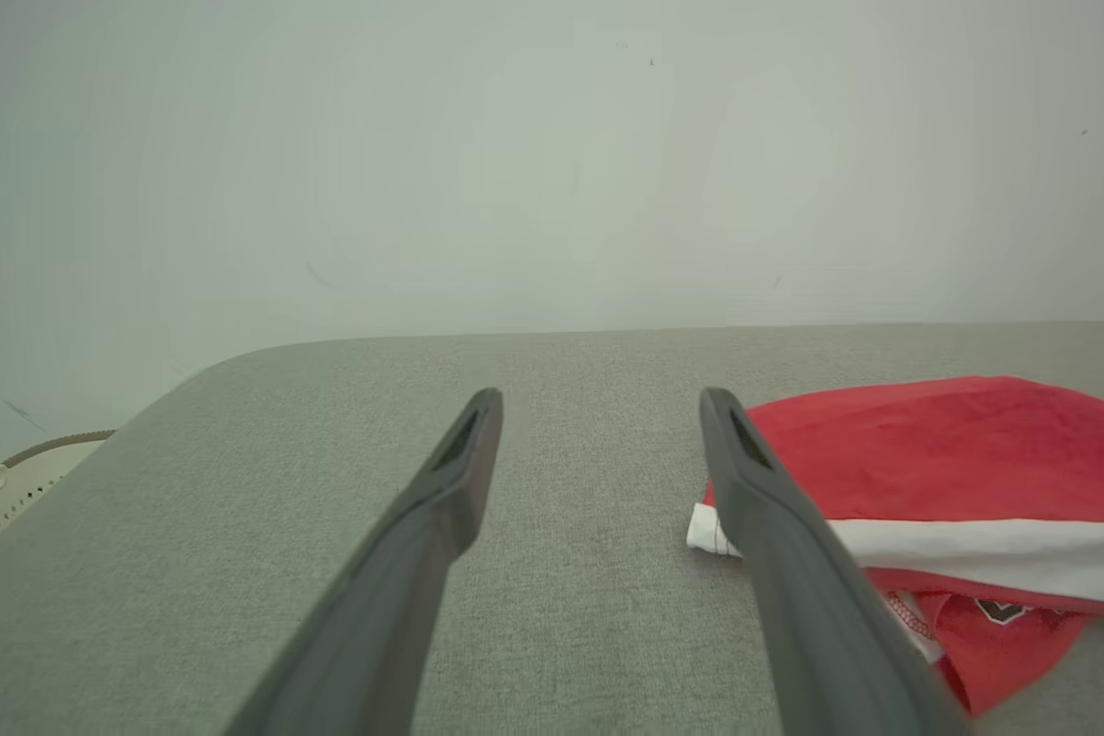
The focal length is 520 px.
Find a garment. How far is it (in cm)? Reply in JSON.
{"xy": [1038, 507], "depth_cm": 20.1}
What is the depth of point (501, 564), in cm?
22.8
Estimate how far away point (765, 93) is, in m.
0.535
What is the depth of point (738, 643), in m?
0.194
